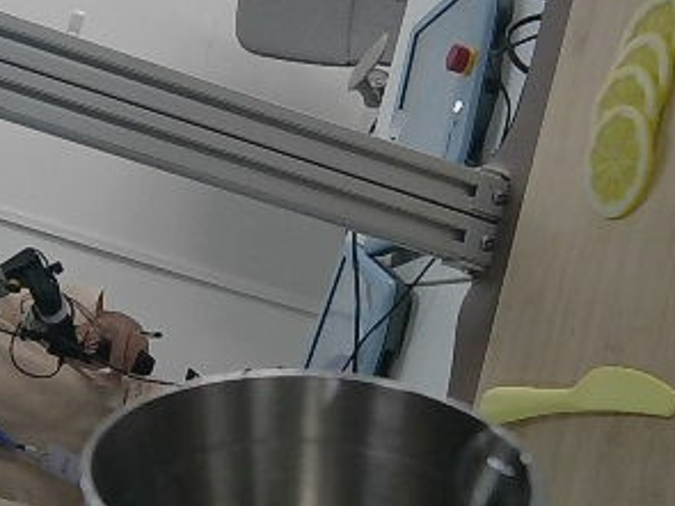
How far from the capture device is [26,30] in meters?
0.647

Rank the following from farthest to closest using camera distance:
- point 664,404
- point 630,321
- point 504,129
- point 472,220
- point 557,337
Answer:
point 504,129 > point 472,220 > point 557,337 > point 630,321 > point 664,404

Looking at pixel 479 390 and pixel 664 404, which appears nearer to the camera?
pixel 664 404

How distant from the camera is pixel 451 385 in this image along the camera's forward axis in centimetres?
72.5

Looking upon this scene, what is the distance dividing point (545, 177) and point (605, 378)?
0.553 feet

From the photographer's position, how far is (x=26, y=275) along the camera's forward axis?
128.6 cm

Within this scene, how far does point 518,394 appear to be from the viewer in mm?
599

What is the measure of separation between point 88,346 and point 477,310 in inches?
33.53

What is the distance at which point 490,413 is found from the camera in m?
0.618

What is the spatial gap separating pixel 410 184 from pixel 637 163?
0.189 m

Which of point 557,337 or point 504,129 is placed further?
point 504,129

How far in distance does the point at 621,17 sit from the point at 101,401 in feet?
4.269

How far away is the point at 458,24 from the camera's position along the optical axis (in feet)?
3.862

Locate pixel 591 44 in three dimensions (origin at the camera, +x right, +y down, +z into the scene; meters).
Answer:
(0.150, -0.124, 0.658)

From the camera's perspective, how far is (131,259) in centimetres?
259.7

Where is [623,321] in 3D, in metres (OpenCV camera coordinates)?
(0.137, 0.033, 0.537)

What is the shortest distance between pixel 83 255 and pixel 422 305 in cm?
161.7

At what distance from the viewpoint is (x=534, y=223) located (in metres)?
0.659

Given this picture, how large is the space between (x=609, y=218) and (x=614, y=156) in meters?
0.032

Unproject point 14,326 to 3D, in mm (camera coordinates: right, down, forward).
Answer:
(-460, 105, 1481)

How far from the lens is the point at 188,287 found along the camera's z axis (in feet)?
8.643

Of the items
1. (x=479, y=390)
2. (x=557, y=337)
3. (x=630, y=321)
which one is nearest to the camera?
(x=630, y=321)
